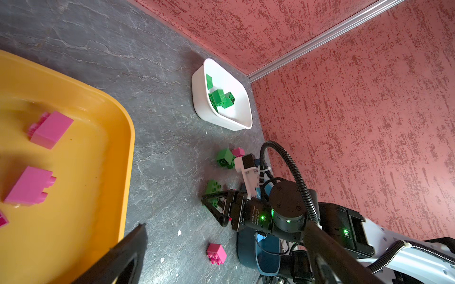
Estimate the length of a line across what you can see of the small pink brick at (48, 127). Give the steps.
Real size ~ 2.9 cm
Edges: (39, 120), (60, 137)
Size in pixels = sqrt((60 - 39)**2 + (137 - 120)**2) = 27 px
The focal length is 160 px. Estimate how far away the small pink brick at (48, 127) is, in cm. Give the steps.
Distance = focal length * real size / size in pixels = 160 * 2.9 / 27 = 17.2 cm
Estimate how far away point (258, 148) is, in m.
0.741
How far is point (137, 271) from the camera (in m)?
0.084
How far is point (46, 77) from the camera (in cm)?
16.8
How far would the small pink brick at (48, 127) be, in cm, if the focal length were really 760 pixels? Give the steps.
Distance = focal length * real size / size in pixels = 760 * 2.9 / 27 = 81.6 cm
